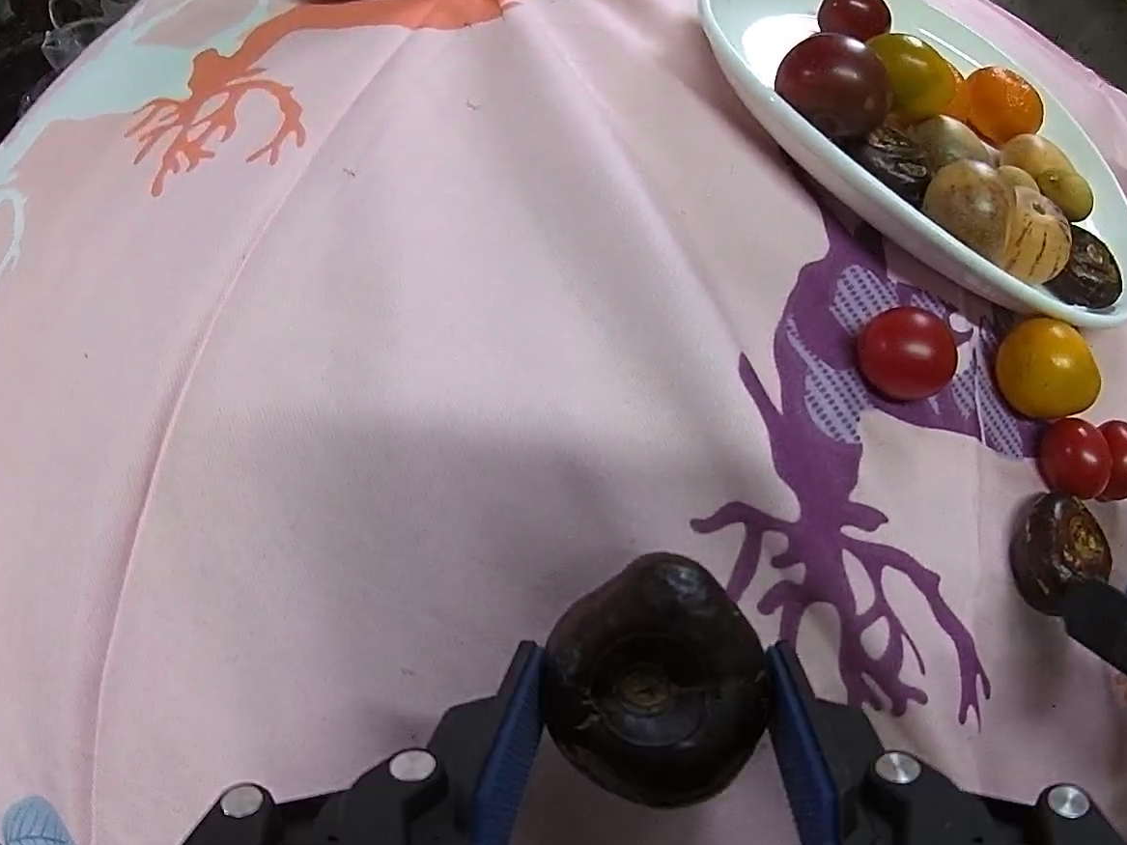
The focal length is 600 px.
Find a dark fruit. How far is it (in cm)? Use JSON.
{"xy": [655, 690], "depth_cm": 10.6}
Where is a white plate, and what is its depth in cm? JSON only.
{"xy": [757, 5], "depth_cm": 21.2}
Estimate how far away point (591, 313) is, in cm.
15.9
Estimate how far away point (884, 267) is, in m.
0.19
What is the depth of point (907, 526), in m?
0.17
